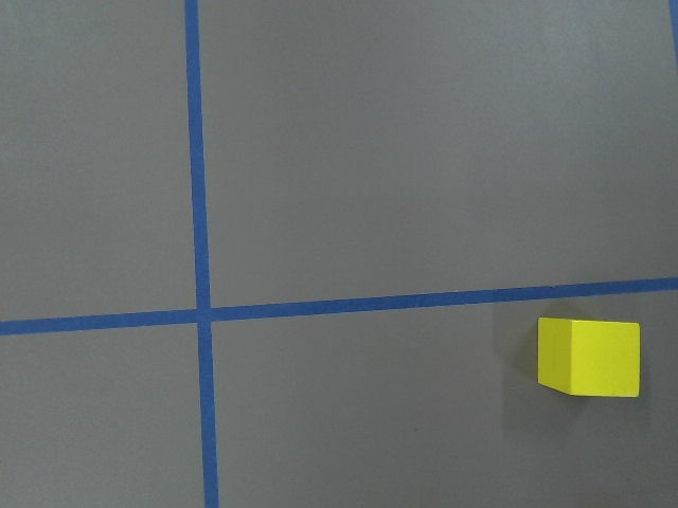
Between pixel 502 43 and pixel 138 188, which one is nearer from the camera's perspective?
pixel 138 188

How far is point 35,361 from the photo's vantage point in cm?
35.2

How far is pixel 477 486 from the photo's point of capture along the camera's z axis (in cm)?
37.1

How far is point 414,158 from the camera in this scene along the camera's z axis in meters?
0.384

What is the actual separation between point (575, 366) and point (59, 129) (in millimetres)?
406

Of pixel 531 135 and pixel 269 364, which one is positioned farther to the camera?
pixel 531 135

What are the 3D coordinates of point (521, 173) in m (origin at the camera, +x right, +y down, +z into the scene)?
(0.145, -0.066, 0.391)

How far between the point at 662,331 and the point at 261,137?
35.3 centimetres

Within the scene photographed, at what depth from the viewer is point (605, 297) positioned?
1.276ft

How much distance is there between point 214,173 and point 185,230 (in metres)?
0.048

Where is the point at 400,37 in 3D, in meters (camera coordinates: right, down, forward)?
(0.049, -0.174, 0.390)

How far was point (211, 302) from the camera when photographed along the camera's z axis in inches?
14.36

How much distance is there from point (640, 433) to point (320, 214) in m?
0.304

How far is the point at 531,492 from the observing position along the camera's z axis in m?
0.374

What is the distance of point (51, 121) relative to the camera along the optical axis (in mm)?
364

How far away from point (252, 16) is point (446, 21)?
0.154 metres

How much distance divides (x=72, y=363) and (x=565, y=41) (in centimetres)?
45.7

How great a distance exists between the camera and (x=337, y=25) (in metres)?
0.387

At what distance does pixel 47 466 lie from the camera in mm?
348

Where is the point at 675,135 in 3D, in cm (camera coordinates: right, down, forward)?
(27.7, -9.9, 40.3)

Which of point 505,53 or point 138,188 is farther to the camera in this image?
point 505,53
